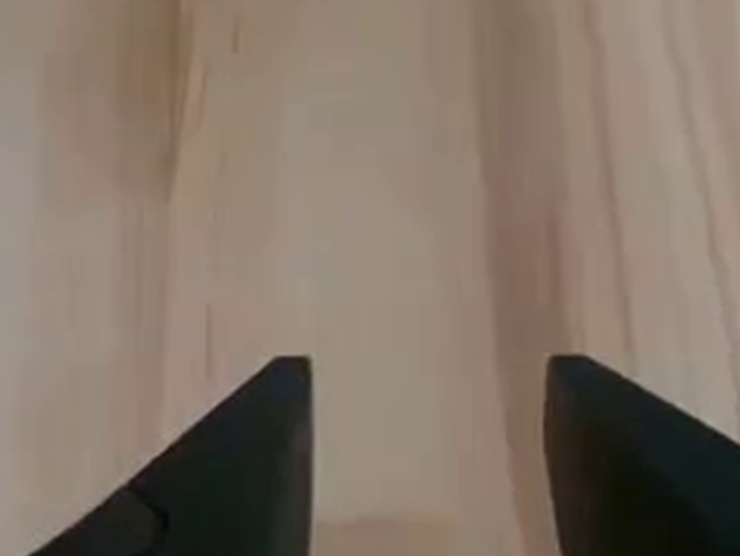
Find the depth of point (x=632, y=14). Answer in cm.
I'd say 41.8 centimetres.

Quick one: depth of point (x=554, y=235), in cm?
Approximately 37.1 centimetres.

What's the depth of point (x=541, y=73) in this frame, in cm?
Around 39.5 centimetres.

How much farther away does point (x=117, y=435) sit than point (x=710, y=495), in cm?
The gap is 23.3 centimetres.

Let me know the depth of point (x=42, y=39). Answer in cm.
I'd estimate 34.9 centimetres.

